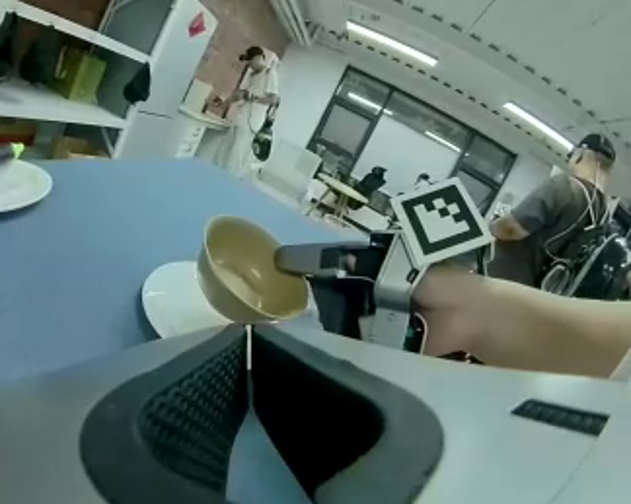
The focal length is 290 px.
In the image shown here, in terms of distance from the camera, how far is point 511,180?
16.060ft

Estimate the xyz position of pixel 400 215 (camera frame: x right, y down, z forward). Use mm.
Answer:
(71, -29, 248)

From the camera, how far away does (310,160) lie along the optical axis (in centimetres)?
263.6

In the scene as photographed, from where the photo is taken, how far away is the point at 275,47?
4028mm

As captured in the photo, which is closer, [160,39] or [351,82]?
[160,39]

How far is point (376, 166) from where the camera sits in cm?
490.2

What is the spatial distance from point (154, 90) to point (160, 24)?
1.435ft

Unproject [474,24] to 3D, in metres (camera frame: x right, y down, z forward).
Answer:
(1.806, -2.206, 2.418)

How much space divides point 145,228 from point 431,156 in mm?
5265

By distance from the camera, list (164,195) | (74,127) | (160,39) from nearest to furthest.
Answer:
1. (164,195)
2. (160,39)
3. (74,127)

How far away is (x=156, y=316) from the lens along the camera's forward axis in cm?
24.7

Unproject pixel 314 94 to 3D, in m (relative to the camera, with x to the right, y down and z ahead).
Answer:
(0.073, -2.656, 4.572)

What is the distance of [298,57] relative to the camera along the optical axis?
4389mm

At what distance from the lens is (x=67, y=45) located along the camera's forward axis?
109.0cm

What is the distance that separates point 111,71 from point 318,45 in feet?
13.501

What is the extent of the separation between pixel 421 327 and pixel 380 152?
507.1 cm

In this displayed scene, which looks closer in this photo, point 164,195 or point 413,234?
point 413,234

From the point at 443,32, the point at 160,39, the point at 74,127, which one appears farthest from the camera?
the point at 443,32

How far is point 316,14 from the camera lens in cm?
360.8

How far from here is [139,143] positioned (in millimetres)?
1680

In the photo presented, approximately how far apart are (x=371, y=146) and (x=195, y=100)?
10.360 feet

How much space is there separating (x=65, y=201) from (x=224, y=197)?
0.378 m
